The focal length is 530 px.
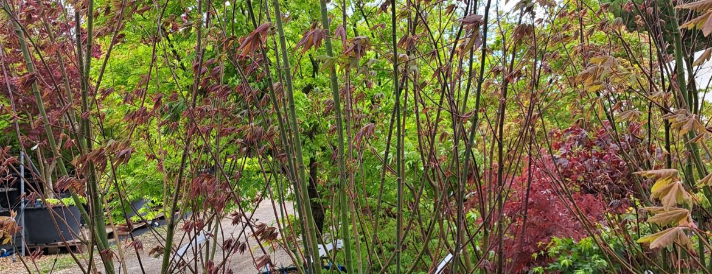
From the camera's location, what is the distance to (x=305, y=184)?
6.11 ft

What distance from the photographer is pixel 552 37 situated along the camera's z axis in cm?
262

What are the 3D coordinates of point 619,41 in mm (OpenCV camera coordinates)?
(1673, -605, 3357)

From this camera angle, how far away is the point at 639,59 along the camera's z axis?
4031 mm

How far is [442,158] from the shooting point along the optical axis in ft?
11.7

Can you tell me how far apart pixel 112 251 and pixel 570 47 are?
211 inches

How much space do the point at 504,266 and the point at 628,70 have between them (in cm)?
202

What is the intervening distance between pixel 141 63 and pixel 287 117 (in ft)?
13.4

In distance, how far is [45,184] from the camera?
7.04ft

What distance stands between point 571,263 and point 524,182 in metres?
0.96

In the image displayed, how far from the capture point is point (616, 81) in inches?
82.0

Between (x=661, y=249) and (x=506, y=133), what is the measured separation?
3.32 metres

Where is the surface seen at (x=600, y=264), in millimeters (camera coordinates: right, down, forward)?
(1697, 883, 3660)

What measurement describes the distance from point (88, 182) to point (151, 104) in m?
3.19

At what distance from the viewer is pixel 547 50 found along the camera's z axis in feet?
12.3

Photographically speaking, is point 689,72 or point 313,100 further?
point 313,100

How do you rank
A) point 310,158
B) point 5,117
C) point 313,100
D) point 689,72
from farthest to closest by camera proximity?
point 5,117
point 310,158
point 313,100
point 689,72

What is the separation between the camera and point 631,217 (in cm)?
382

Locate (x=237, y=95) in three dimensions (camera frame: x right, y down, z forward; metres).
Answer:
(-0.75, -0.26, 3.34)

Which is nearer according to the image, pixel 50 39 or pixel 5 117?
pixel 50 39

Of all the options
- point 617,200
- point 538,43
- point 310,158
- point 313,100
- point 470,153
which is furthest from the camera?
point 310,158

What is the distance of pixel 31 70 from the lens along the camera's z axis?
6.87 ft

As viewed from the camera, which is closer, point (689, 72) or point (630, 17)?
point (689, 72)
